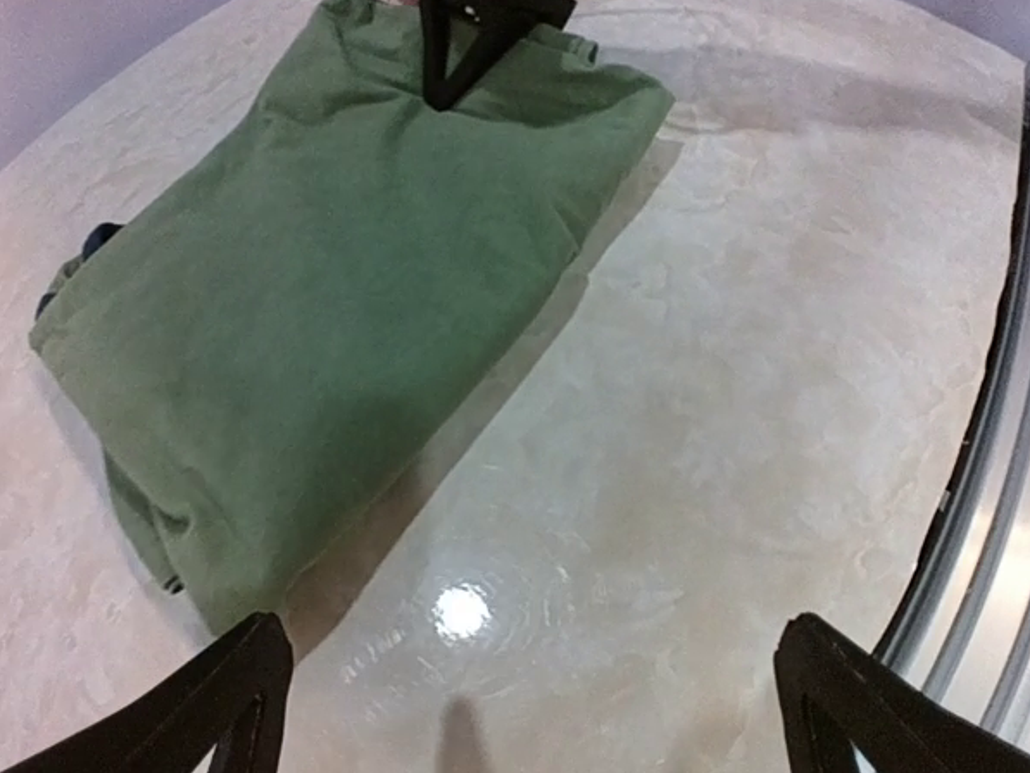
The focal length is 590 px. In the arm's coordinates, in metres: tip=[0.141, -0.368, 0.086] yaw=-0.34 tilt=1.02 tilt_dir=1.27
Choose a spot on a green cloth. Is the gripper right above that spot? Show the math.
Green cloth: at (280, 330)
Spot straight below the gripper: (547, 676)
Offset right in the picture ≈ -0.098 m
Offset up in the picture ≈ 0.116 m
Picture right, in the arm's axes = (cos(yaw), sin(yaw)) = (cos(-0.34), sin(-0.34)) = (0.943, -0.333)
Picture up, in the arm's axes = (-sin(yaw), cos(yaw)) = (0.333, 0.943)
Move = offset right · picture right + offset up · picture up = -0.098 · (0.943, -0.333) + 0.116 · (0.333, 0.943) = (-0.054, 0.142) m
New position = tip + move = (0.141, -0.368) + (-0.054, 0.142) = (0.087, -0.226) m
Distance to move = √((-0.054)² + 0.142²) = 0.152 m
Lined up (within 0.02 m)? 0.152 ≥ 0.02, so no
